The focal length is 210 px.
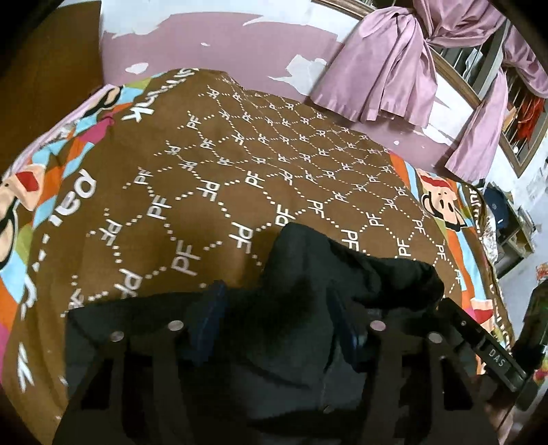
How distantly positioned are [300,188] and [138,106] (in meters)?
0.428

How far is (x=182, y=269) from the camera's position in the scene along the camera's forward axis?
189 mm

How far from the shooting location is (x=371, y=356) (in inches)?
2.44

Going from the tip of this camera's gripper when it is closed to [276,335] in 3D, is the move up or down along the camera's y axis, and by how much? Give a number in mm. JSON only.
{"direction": "down", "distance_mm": 42}

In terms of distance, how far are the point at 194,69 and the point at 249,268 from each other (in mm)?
607

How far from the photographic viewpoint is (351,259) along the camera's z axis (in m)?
0.207

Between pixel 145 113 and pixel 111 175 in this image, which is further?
pixel 145 113

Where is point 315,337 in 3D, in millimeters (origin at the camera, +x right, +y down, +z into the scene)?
(31, 82, 145)

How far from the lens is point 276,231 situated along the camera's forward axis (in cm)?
25.8

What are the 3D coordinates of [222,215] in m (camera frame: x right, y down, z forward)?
(-0.062, -0.017, 0.239)

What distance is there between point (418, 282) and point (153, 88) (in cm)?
68.3

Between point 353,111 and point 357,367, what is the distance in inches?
30.84

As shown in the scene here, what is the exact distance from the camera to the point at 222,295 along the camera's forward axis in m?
0.098

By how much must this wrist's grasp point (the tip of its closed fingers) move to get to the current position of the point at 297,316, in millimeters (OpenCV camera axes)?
(16, 30, 17)

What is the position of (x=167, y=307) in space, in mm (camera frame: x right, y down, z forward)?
(-79, 57, 132)

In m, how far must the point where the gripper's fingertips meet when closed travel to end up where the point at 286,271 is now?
0.042

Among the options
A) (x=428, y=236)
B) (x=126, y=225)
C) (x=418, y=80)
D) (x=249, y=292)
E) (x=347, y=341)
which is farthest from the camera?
(x=418, y=80)

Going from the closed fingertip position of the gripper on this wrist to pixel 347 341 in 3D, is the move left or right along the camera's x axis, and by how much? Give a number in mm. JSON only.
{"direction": "right", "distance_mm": 30}

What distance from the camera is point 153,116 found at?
0.350m

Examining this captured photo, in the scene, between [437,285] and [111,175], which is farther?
[111,175]

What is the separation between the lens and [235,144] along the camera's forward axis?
1.239 feet

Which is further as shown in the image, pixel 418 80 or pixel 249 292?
pixel 418 80

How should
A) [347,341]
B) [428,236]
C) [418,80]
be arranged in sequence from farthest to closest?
1. [418,80]
2. [428,236]
3. [347,341]

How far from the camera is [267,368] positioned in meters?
0.130

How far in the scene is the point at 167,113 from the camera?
0.360 m

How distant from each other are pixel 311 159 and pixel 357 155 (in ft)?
0.535

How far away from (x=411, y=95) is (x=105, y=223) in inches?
37.06
